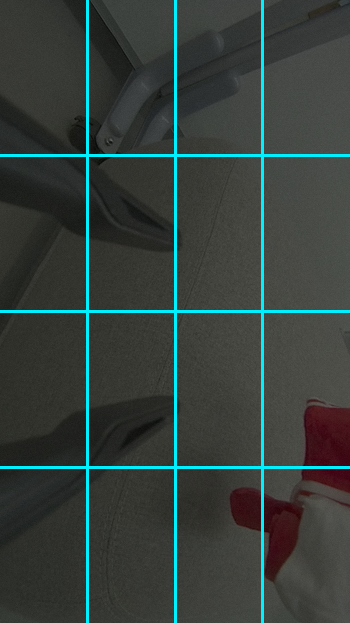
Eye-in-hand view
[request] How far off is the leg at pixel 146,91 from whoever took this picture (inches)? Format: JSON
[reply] {"answer_in": 25.8}
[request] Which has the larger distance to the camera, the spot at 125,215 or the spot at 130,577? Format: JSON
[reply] {"answer": "spot at 130,577"}
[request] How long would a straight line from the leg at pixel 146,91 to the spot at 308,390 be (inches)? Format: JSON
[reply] {"answer_in": 22.9}
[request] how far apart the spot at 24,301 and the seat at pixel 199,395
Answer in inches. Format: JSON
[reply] {"answer_in": 9.4}
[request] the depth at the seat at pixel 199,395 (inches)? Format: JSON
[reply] {"answer_in": 12.6}
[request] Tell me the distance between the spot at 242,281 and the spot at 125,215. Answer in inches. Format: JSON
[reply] {"answer_in": 12.3}
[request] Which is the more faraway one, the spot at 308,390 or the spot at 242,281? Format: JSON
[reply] {"answer": "spot at 308,390"}
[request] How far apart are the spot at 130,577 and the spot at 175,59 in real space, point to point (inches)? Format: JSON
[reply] {"answer_in": 28.5}
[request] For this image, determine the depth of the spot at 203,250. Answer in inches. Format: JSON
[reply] {"answer_in": 14.3}
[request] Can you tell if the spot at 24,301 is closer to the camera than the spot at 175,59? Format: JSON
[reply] {"answer": true}
